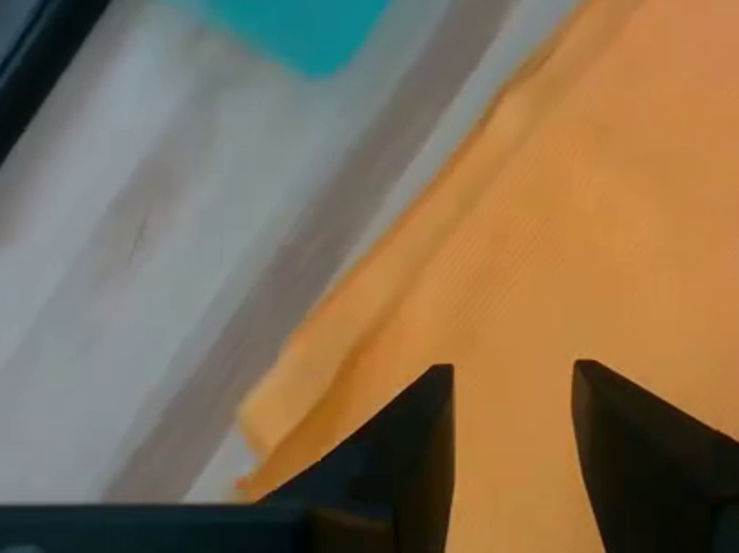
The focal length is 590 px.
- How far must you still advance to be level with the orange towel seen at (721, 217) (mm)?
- 79 mm ahead.
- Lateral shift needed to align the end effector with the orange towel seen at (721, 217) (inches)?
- Around 2.8 in right.
